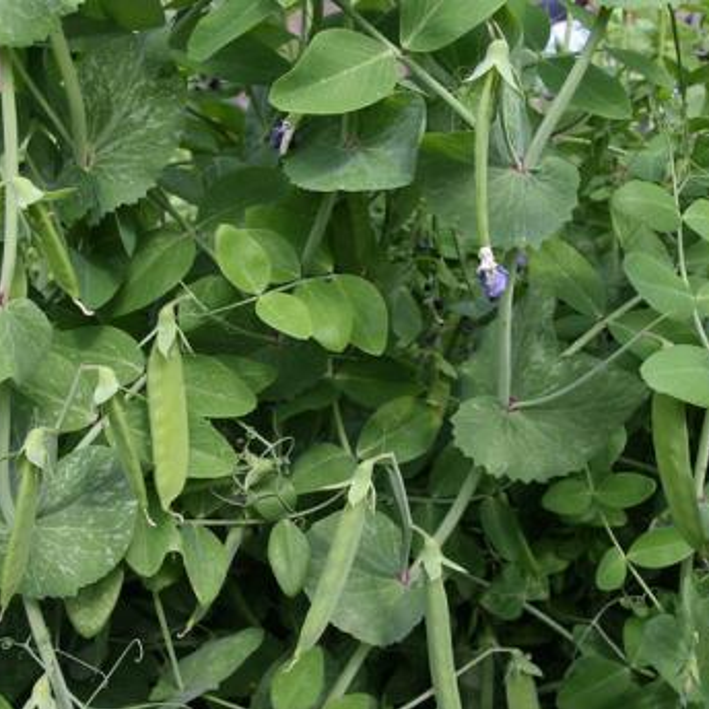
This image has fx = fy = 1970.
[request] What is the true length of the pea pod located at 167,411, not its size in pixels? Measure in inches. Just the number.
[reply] 2.9
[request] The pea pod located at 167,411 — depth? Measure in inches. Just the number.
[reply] 28.3
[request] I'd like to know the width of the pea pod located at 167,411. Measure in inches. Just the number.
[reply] 0.5
